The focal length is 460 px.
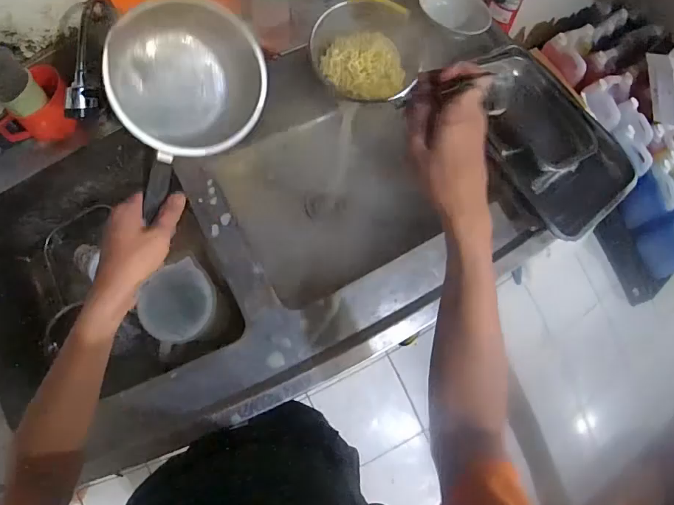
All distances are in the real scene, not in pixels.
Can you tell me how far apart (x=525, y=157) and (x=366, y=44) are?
408mm

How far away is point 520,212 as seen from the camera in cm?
75.6

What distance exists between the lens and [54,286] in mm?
959

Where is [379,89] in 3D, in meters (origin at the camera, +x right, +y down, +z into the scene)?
(0.059, -0.199, 0.541)

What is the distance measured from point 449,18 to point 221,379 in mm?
826

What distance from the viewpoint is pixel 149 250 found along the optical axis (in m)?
0.404

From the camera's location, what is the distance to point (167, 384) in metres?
0.636

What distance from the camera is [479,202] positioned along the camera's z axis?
1.291 ft

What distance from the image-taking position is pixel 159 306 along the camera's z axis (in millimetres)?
745

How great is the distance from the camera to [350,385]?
139.7cm

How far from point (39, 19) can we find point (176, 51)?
0.364 m

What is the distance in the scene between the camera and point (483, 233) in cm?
40.2

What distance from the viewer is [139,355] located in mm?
908

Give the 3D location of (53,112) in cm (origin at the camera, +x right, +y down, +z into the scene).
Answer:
(-49.4, -25.8, 67.1)

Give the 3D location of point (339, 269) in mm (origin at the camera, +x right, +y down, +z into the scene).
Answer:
(4, 26, 708)
